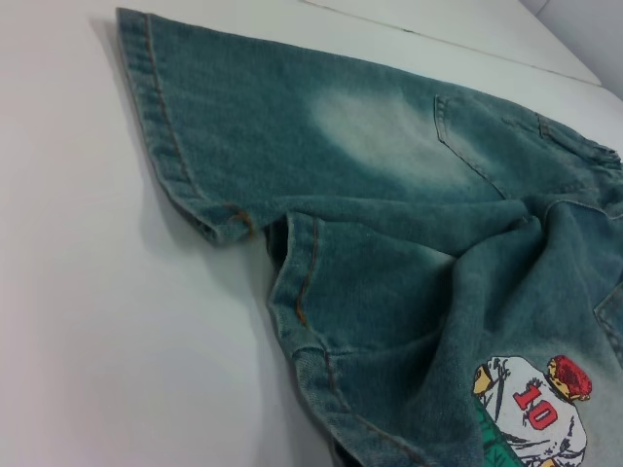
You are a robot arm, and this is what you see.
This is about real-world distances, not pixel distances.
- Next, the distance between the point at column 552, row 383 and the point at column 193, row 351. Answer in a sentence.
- The point at column 193, row 351 lies at a distance from the point at column 552, row 383 of about 19.8 centimetres.
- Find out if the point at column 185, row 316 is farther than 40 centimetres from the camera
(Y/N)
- N.
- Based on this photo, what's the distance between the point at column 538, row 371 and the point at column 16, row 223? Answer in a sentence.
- The Euclidean distance from the point at column 538, row 371 to the point at column 16, row 223 measures 25.9 centimetres.
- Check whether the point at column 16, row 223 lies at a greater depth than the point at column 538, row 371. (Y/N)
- N.
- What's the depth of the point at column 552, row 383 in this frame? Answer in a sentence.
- The depth at the point at column 552, row 383 is 31.4 centimetres.
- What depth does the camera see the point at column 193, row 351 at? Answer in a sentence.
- The range from the camera to the point at column 193, row 351 is 21.9 centimetres.
